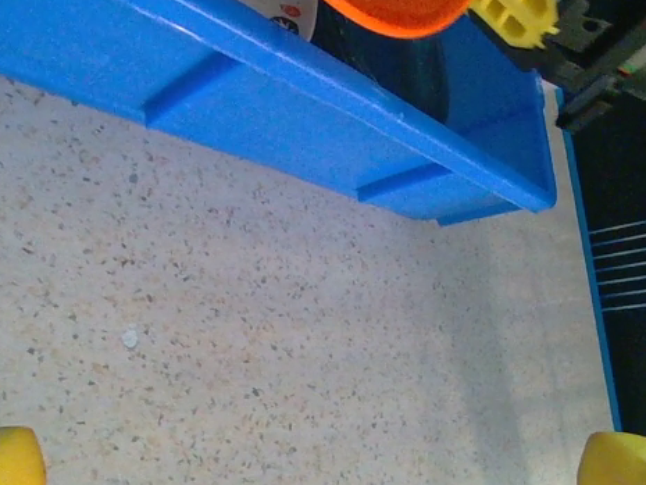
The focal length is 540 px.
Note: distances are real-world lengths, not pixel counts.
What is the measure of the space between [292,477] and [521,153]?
10.06 inches

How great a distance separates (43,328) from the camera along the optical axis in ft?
0.643

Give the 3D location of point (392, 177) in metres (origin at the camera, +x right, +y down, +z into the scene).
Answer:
(0.040, -0.038, 0.317)

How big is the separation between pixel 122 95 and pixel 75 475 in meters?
0.149

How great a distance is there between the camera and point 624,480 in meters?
0.082

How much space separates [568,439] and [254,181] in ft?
1.491

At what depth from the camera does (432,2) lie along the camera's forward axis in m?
0.196

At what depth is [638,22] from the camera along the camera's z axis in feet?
0.624

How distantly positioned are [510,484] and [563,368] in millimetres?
185

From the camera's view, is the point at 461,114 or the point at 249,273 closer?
the point at 249,273

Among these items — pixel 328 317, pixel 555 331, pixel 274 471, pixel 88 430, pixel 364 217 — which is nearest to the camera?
pixel 88 430

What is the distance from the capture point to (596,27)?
20.5cm

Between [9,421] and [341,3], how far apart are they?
17.7 centimetres

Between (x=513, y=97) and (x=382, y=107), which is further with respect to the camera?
(x=513, y=97)

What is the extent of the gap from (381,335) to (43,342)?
0.213 meters

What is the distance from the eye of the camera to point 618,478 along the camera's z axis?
8.3 cm

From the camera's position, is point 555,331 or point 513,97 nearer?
point 513,97

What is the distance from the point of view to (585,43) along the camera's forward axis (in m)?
0.214

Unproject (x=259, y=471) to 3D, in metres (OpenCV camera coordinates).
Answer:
(-0.031, 0.111, 0.256)

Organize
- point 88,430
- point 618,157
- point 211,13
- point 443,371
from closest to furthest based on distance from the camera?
point 211,13
point 88,430
point 443,371
point 618,157

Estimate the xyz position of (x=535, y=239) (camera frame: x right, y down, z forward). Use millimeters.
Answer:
(231, -3, 597)

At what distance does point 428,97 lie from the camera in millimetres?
407

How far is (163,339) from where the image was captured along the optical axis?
233 millimetres
